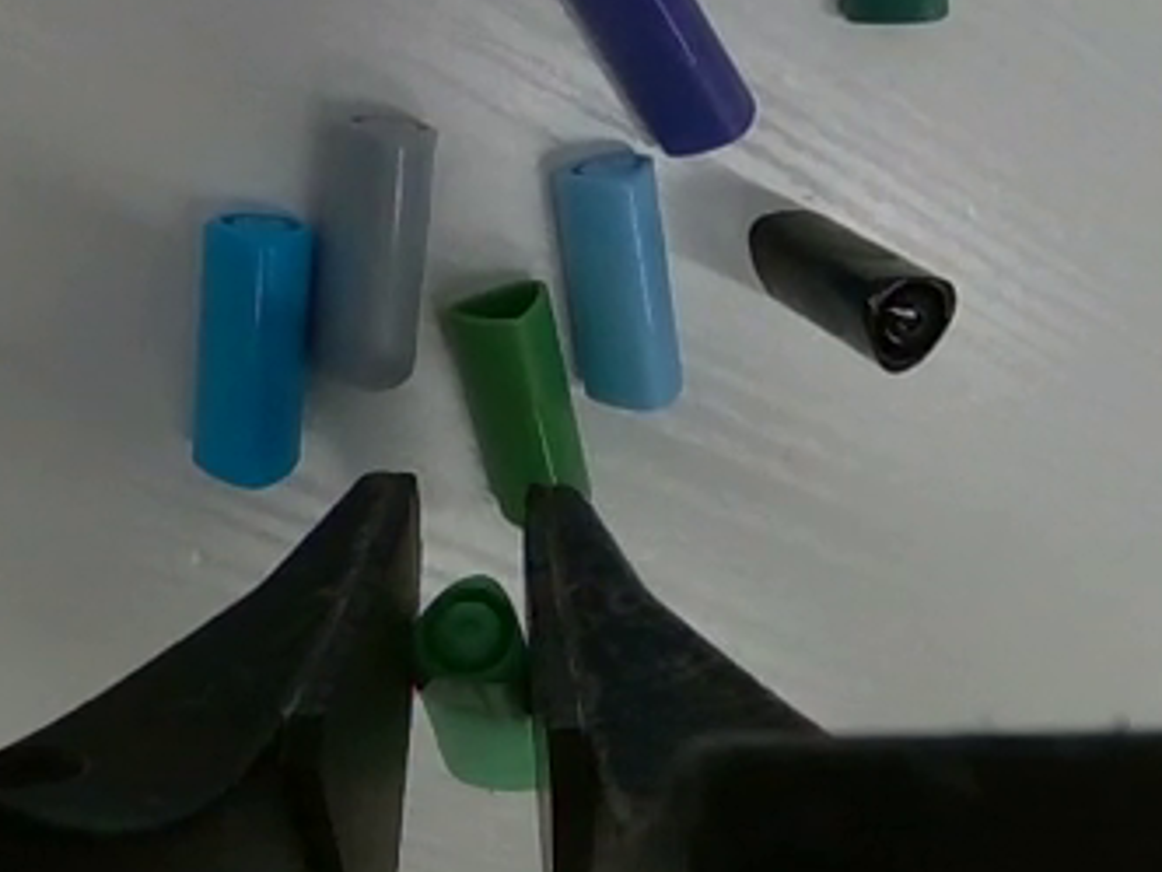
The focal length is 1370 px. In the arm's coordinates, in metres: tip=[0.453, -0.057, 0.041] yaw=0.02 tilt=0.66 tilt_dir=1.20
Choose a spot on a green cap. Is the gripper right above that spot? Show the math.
Green cap: pixel (474, 695)
Where the gripper would land: (422, 433)
Error right in the image ≈ -0.003 m
Error up in the image ≈ -0.015 m
Image right, in the arm's axes = (cos(yaw), sin(yaw)) = (cos(0.02), sin(0.02)) = (1.000, 0.020)
Image up, in the arm's axes = (-sin(yaw), cos(yaw)) = (-0.020, 1.000)
Move = error right * image right + error up * image up = -0.003 * (1.000, 0.020) + (-0.015) * (-0.020, 1.000) = (-0.003, -0.015) m
New position = tip + move = (0.453, -0.057) + (-0.003, -0.015) = (0.450, -0.072) m
Distance to move = sqrt((-0.003)^2 + (-0.015)^2) = 0.015 m
Lined up (within 0.02 m)? 0.015 < 0.02, so yes
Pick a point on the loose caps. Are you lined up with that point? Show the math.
Loose caps: pixel (614, 274)
Where the gripper would land: (422, 433)
Error right in the image ≈ 0.022 m
Error up in the image ≈ 0.021 m
Image right, in the arm's axes = (cos(yaw), sin(yaw)) = (cos(0.02), sin(0.02)) = (1.000, 0.020)
Image up, in the arm's axes = (-sin(yaw), cos(yaw)) = (-0.020, 1.000)
Move = error right * image right + error up * image up = 0.022 * (1.000, 0.020) + 0.021 * (-0.020, 1.000) = (0.022, 0.021) m
New position = tip + move = (0.453, -0.057) + (0.022, 0.021) = (0.475, -0.036) m
Distance to move = sqrt(0.022^2 + 0.021^2) = 0.030 m
Lined up (within 0.02 m)? 0.030 >= 0.02, so no
